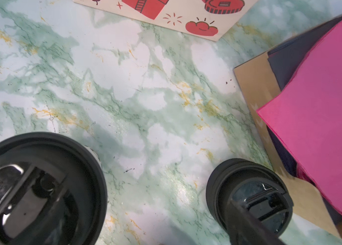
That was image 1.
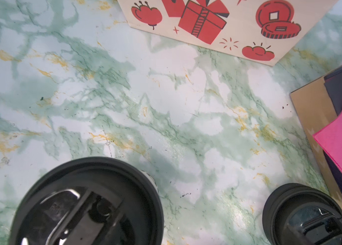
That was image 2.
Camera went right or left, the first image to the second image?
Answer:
left
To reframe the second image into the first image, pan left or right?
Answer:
right
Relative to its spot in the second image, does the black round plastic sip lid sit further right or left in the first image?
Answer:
left
